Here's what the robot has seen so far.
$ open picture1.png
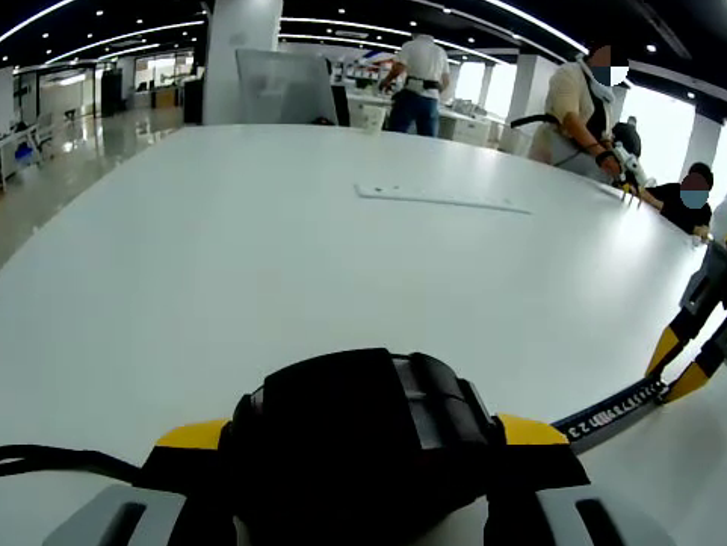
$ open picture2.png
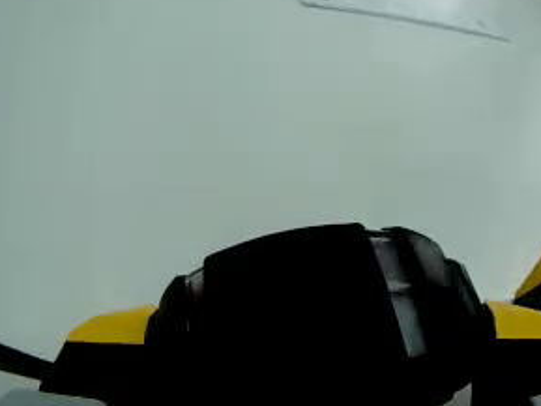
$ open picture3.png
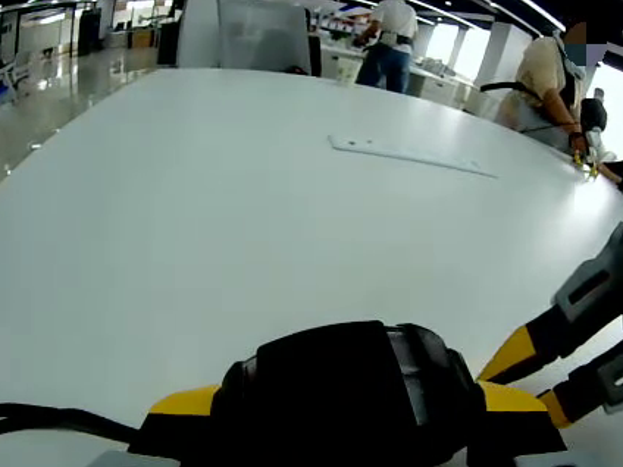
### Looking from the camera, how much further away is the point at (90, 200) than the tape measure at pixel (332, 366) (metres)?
Approx. 0.17 meters.

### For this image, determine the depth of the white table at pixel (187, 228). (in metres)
Approx. 0.24 meters.

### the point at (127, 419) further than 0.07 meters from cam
Yes.

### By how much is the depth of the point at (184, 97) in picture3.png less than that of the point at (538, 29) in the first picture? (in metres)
3.16 meters.

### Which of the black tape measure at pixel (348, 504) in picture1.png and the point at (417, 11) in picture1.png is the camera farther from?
The point at (417, 11) in picture1.png.

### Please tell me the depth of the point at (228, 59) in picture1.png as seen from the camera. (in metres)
Approx. 3.94 meters.

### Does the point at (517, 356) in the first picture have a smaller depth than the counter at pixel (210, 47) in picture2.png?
Yes.

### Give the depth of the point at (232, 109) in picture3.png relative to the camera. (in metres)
Approx. 0.50 meters.

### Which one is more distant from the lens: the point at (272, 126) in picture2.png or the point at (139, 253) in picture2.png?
The point at (272, 126) in picture2.png.

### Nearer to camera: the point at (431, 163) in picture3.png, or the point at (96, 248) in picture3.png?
The point at (96, 248) in picture3.png.

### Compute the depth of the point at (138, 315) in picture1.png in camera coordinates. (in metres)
Approx. 0.19 meters.

